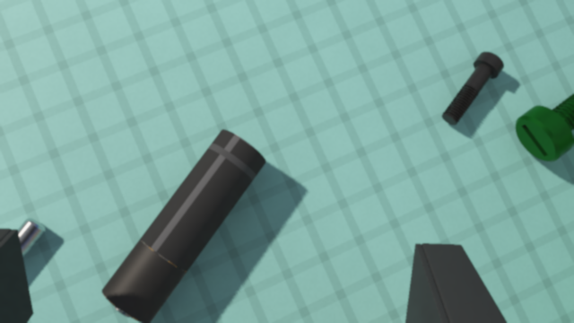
Input: What depth does the camera see the battery at pixel (183, 227) at? Give it in inches. Round it.
Output: 5
Input: What depth does the camera see the point at (508, 197) at? Give it in inches. Round it.
Output: 6
Input: What depth does the camera see the bolt at pixel (473, 85) at? Give it in inches. Round it.
Output: 6
Input: What depth does the camera see the point at (381, 196) at? Give it in inches. Round it.
Output: 6
Input: What depth does the camera see the point at (532, 120) at? Give it in inches. Round it.
Output: 6
Input: What depth does the camera see the point at (466, 151) at? Give it in inches. Round it.
Output: 6
